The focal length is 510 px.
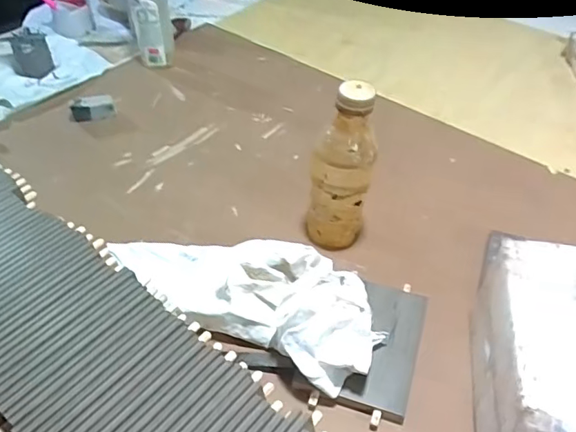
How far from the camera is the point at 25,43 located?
95.4 cm

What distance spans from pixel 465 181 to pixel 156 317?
521 mm

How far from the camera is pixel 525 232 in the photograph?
2.325 feet

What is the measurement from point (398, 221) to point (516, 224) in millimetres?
163

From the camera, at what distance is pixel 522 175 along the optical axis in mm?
786

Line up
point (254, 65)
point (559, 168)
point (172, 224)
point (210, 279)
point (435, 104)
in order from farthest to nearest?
point (254, 65) > point (435, 104) > point (559, 168) > point (172, 224) > point (210, 279)

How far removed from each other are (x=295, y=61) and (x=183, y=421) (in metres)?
0.781

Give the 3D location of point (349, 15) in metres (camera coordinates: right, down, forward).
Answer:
(0.131, -0.431, 1.169)

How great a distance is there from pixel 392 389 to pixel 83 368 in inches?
11.69

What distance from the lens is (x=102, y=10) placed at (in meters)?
1.175

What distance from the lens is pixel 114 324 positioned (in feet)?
1.444

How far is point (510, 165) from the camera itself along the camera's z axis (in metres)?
0.802

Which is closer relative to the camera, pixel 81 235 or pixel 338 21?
pixel 81 235

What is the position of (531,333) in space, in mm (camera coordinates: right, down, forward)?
(206, 101, 430)

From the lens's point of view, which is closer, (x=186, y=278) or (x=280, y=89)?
(x=186, y=278)

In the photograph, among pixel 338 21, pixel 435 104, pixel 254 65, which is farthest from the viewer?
pixel 338 21

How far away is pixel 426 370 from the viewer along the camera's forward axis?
543mm

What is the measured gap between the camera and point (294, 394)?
1.702ft

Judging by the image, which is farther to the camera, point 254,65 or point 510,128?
point 254,65

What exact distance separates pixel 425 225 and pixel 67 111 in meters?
0.604

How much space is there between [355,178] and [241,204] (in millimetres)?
194

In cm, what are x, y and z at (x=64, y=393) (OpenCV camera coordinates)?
(-18.1, 14.3, 39.0)

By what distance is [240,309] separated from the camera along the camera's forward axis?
0.533m
